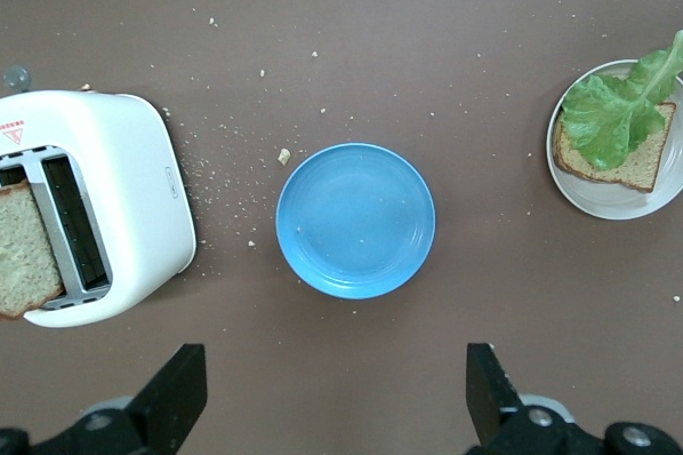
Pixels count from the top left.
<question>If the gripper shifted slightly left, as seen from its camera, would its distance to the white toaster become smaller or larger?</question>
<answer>smaller</answer>
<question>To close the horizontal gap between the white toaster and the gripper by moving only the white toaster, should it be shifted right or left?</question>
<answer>right</answer>
